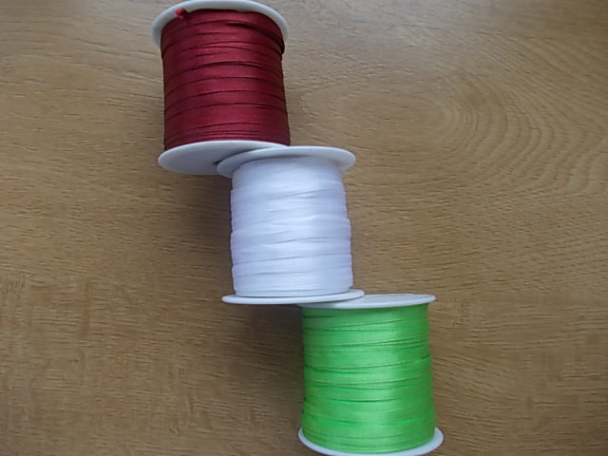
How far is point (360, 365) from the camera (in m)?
0.163
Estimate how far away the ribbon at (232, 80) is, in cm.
19.3
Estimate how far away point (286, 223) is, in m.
0.165
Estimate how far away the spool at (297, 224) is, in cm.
18.7
